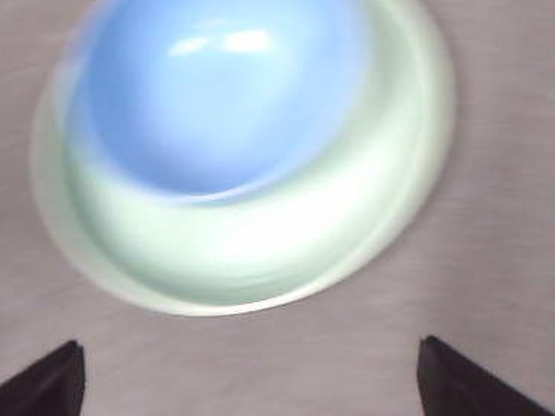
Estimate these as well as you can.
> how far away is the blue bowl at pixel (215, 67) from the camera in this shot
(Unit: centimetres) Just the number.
36.9
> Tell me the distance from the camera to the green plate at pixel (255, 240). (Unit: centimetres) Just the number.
32.9
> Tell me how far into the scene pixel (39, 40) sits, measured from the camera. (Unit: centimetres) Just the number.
39.2
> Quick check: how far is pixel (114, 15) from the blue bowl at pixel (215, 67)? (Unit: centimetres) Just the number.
6.1
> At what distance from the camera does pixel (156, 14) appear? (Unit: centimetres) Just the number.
35.3
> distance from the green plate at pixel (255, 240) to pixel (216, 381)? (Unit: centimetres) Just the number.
6.9
